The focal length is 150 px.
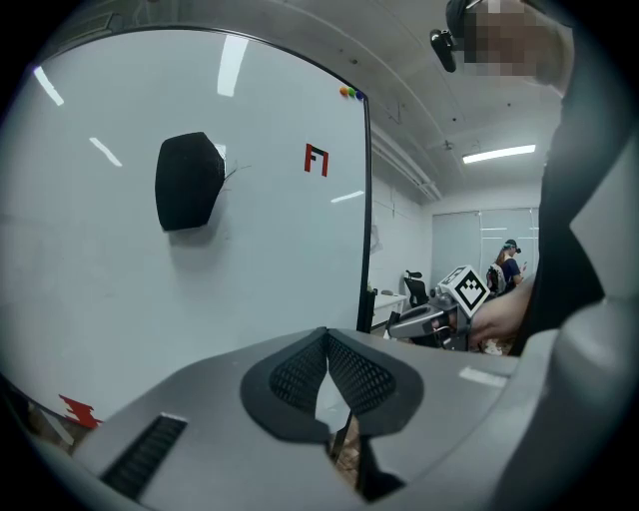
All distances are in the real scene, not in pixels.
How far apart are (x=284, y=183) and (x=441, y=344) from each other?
0.409 meters

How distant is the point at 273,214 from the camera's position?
0.214 m

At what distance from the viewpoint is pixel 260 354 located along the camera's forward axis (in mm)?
68

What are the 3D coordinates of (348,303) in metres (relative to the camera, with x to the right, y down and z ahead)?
(0.057, 0.103, 0.304)

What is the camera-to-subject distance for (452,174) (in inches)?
104.20

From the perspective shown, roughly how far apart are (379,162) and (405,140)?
63.7 centimetres

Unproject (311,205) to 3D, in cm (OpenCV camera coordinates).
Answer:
(-1.8, -8.5, 24.9)

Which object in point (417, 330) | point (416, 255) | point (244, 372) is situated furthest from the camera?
point (416, 255)

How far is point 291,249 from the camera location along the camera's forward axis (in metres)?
0.232

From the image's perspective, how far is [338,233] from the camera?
11.15 inches

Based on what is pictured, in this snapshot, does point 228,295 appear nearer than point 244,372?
No

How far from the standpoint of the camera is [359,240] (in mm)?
315

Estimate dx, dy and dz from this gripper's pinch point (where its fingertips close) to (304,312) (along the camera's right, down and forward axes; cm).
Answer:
(-3.8, 4.7, 13.7)

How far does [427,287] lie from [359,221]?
151.47 inches

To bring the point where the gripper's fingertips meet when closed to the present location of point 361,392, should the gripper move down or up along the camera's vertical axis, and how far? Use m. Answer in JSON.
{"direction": "down", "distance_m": 0.025}

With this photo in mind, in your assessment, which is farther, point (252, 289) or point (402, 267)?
point (402, 267)

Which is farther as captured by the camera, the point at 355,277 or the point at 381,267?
the point at 381,267

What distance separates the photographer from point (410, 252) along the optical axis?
9.984ft

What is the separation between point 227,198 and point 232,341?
204mm

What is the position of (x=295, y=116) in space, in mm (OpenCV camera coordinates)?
(-49, -259, 220)

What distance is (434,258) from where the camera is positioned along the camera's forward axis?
3.150 metres

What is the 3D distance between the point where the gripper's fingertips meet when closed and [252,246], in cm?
15.3

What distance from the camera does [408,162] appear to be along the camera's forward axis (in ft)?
6.558

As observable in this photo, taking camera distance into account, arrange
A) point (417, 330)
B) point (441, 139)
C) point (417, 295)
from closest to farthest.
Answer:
point (417, 330), point (441, 139), point (417, 295)

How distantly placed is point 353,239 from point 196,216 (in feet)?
0.875

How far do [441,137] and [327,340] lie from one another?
3.031m

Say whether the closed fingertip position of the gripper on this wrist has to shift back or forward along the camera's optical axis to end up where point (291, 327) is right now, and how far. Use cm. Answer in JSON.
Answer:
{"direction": "forward", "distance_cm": 12.4}
